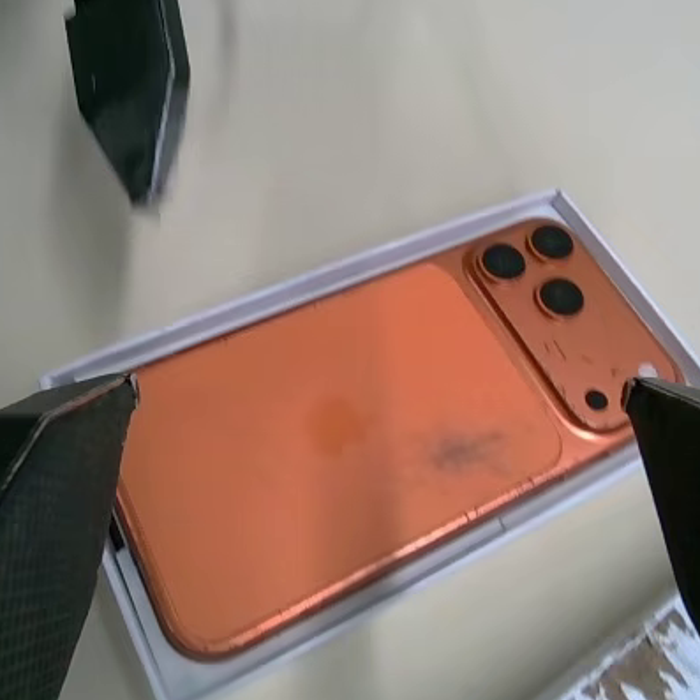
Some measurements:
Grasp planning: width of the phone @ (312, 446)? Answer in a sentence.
The breadth of the phone @ (312, 446) is about 8 cm.
